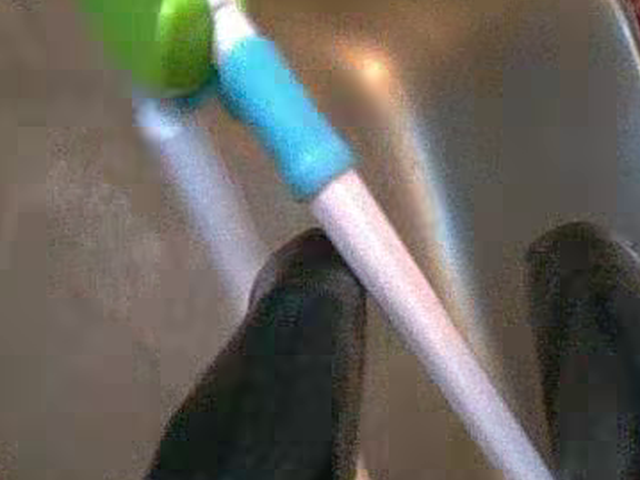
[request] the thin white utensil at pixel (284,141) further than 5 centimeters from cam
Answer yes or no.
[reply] yes
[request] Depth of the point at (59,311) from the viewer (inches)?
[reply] approximately 10.4 inches
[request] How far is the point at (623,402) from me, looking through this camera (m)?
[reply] approximately 0.061 meters
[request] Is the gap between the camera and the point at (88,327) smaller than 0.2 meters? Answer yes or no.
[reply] no
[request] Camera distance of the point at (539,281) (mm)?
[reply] approximately 90 millimeters
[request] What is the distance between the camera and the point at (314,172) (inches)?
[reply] approximately 3.2 inches
